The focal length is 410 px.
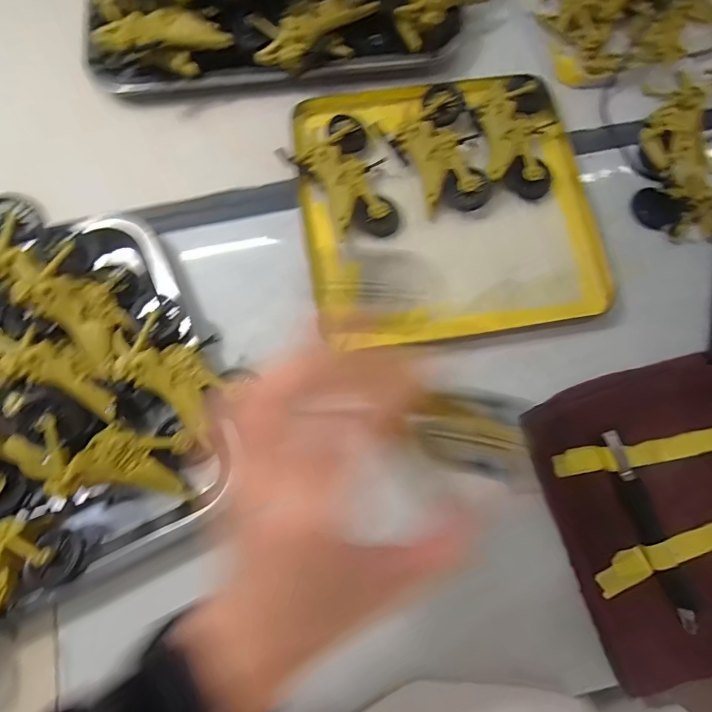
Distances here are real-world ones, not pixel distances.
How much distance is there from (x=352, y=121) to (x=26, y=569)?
42.0 cm

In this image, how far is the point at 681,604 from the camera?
0.277 meters

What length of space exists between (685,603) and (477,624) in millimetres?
140

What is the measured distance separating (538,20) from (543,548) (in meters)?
0.478

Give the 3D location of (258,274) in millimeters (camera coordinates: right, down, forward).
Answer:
(-84, -70, 355)

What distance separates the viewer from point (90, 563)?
283mm

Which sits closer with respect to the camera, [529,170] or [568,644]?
[568,644]

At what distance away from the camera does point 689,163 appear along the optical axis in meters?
0.346

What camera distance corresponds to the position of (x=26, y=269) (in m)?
0.283

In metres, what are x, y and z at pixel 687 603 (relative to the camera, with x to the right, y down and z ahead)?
(0.223, 0.166, 0.277)

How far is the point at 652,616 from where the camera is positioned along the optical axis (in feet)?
0.895

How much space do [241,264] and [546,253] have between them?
25.9cm

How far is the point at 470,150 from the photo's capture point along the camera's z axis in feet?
1.197

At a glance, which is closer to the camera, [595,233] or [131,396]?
[131,396]

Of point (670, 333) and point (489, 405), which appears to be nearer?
point (489, 405)

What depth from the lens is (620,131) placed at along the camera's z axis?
37.2 cm

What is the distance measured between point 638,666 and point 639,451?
136 mm

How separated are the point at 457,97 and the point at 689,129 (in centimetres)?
20.0

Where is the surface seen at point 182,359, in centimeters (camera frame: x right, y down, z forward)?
(-12.3, 0.2, 29.2)

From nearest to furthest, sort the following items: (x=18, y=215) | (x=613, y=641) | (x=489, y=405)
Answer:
(x=489, y=405) → (x=613, y=641) → (x=18, y=215)

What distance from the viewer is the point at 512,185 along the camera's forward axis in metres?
0.356

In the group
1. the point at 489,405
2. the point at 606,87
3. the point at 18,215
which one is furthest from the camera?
the point at 606,87

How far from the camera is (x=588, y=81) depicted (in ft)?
1.268
